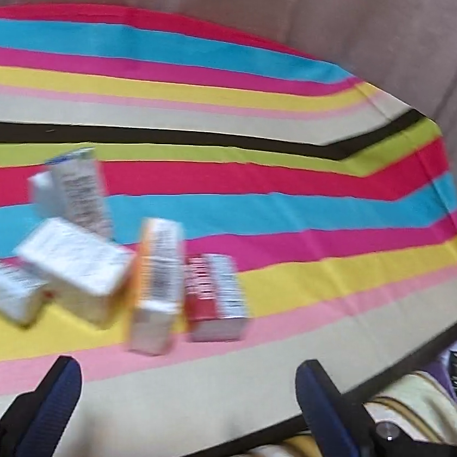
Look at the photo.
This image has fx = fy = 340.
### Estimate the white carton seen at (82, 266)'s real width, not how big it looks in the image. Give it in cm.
4.5 cm, roughly.

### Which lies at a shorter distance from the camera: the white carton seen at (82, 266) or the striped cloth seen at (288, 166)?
The white carton is closer.

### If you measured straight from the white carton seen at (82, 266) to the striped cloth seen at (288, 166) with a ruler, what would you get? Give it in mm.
I'd say 348 mm.

